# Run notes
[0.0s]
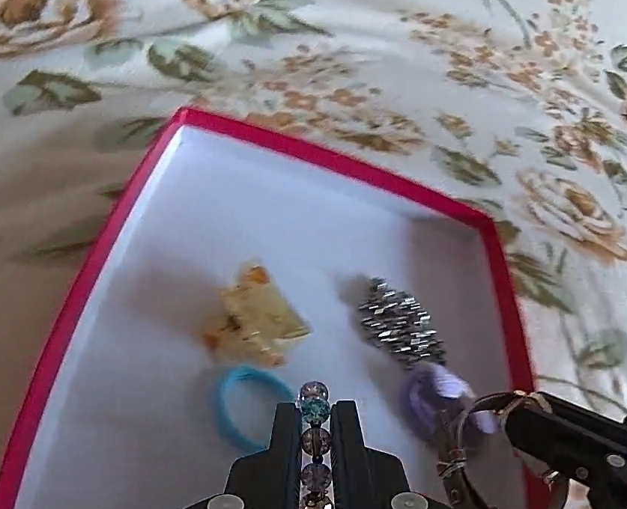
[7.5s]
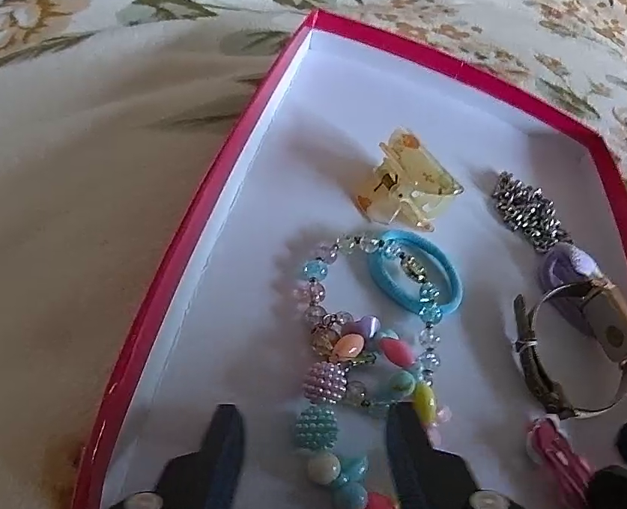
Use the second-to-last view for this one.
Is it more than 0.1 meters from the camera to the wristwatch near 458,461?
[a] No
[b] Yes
b
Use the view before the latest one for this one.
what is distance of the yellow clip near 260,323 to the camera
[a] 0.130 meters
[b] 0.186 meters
b
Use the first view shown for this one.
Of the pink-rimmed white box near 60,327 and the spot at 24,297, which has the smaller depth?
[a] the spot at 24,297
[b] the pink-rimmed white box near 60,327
b
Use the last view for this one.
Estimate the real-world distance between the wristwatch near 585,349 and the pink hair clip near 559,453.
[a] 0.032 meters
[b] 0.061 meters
b
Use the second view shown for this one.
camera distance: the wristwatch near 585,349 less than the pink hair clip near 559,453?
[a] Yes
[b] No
b
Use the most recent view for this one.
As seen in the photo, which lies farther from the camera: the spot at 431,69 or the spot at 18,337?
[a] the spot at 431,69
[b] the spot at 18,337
a
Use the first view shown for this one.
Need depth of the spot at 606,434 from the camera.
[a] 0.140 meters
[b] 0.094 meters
a
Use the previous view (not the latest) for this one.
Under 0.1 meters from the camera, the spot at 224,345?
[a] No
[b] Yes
a
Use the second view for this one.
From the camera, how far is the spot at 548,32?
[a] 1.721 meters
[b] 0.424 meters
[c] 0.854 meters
b
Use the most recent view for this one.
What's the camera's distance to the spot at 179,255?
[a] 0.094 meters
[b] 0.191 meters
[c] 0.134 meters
c
